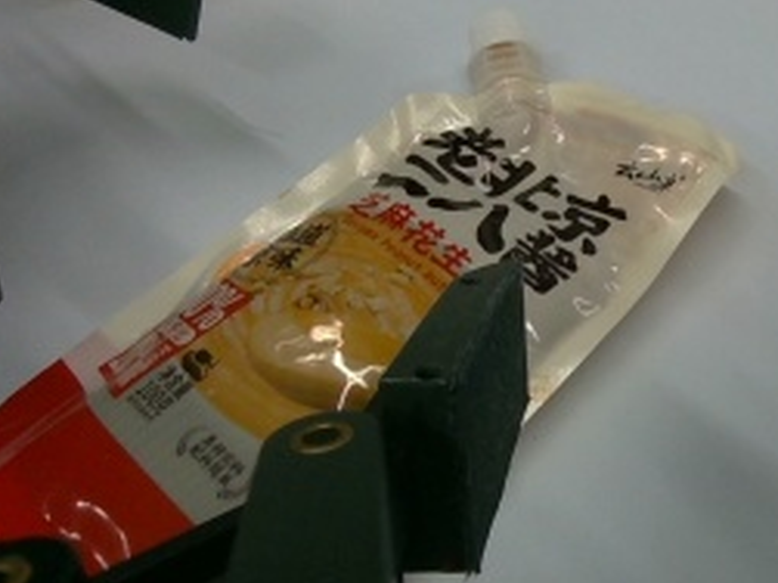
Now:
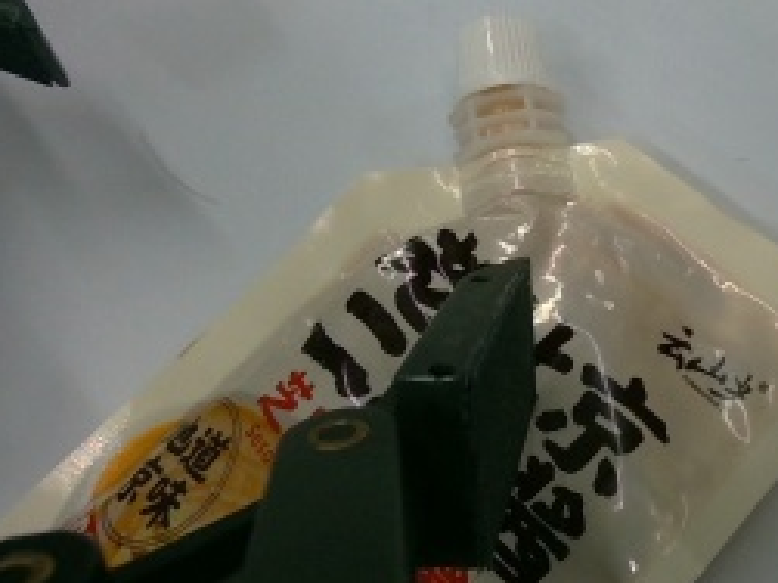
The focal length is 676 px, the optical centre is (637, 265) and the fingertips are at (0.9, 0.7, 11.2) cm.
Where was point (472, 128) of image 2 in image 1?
[485, 68]
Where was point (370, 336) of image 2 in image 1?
[425, 174]
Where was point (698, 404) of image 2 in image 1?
[644, 194]
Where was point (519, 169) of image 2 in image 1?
[517, 90]
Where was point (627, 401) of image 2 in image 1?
[597, 207]
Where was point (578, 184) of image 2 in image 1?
[555, 103]
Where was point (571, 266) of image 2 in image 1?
[554, 145]
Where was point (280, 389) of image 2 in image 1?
[364, 200]
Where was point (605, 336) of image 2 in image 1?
[580, 176]
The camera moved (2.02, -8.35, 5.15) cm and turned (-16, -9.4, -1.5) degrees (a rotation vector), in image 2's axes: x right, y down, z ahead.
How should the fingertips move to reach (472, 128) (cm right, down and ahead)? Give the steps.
Match in image 1: (485, 68)
Lens distortion: small
Without the rotation = (485, 68) rotated by (16, 9.4, 1.5) degrees = (595, -157)
Disparity in y = -157 − 128 = -285 px
Pixels from centre = -157 − 265 = -422 px
Depth = (focal length × move down − pixels from centre × move ahead) ÷ disparity = (676 × (-8.35) − (-422) × 5.15) ÷ (-285) = (-5644.6 − (-2173.3)) ÷ (-285) = -3471.3 ÷ (-285) = 12.2 cm
Right of the camera = (x − centre x) × depth ÷ focal length = (472 − 637) × 12.2 ÷ 676 = -3.0 cm
Down from the camera = (y − centre y) × depth ÷ focal length = (128 − 265) × 12.2 ÷ 676 = -2.5 cm
From the fingertips = (right, down, depth) − fingertips = (-3.0, -2.5, 12.2) − (0.9, 0.7, 11.2) = (-3.9, -3.2, 1.0) cm
Would closing now pinch that exact spot? no
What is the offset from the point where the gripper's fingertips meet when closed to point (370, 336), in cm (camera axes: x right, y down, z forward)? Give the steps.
Match in image 1: (425, 174)
Lens distortion: small
Without the rotation = (425, 174) rotated by (16, 9.4, 1.5) degrees = (536, -28)
Disparity in y = -28 − 336 = -364 px
Pixels from centre = -28 − 265 = -293 px
Depth = (focal length × move down − pixels from centre × move ahead) ÷ disparity = (676 × (-8.35) − (-293) × 5.15) ÷ (-364) = (-5644.6 − (-1508.95)) ÷ (-364) = -4135.65 ÷ (-364) = 11.4 cm
Right of the camera = (x − centre x) × depth ÷ focal length = (370 − 637) × 11.4 ÷ 676 = -4.5 cm
Down from the camera = (y − centre y) × depth ÷ focal length = (336 − 265) × 11.4 ÷ 676 = 1.2 cm
From the fingertips = (right, down, depth) − fingertips = (-4.5, 1.2, 11.4) − (0.9, 0.7, 11.2) = (-5.4, 0.5, 0.2) cm
Would closing now pinch that exact spot? no
